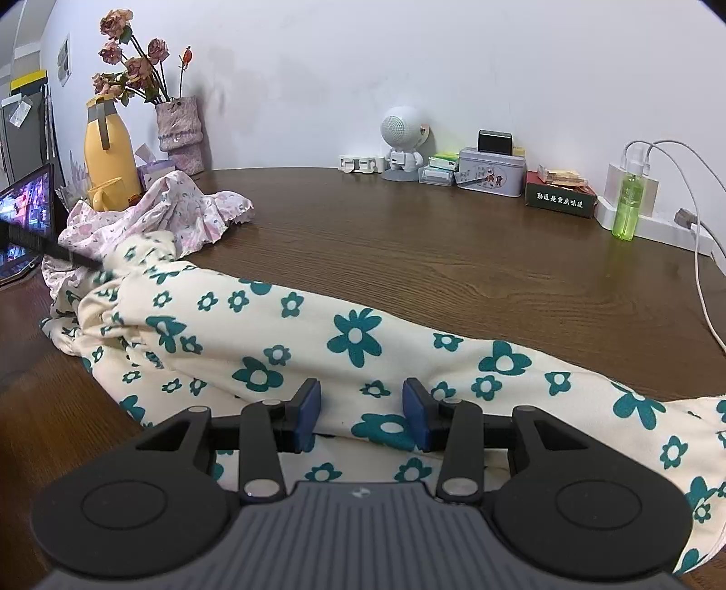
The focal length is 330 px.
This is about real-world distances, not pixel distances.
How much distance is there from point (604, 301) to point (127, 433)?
0.361 metres

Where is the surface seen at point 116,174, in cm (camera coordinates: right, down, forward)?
(-60.4, -31.8, 63.6)

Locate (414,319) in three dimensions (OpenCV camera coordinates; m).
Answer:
(0.037, 0.011, 0.235)

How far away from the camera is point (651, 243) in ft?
1.083

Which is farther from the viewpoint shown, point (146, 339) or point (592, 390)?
point (146, 339)

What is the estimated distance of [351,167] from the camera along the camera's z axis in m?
0.618

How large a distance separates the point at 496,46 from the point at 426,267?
0.434m

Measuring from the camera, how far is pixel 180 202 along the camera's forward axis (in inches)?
14.31

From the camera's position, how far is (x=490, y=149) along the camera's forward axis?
0.461 m

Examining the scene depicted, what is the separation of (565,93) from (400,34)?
30.6 cm

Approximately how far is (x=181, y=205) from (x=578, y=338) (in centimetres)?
43.1

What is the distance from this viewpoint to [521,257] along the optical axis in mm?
308

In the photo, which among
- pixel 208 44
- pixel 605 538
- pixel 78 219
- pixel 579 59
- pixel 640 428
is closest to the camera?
pixel 605 538

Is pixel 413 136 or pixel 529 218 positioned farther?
pixel 413 136

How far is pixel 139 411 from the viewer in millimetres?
148

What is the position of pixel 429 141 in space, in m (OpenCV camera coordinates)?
(0.121, -0.289, 0.555)

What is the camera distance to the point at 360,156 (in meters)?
0.613

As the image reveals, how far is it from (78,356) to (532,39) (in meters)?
0.708

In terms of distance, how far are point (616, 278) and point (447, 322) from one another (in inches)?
7.76

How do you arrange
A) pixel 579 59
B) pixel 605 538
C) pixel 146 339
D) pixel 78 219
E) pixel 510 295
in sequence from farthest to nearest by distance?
pixel 78 219
pixel 579 59
pixel 510 295
pixel 146 339
pixel 605 538

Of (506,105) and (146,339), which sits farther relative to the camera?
(506,105)

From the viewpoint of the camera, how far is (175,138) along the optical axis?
756 mm

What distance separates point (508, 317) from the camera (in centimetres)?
23.1
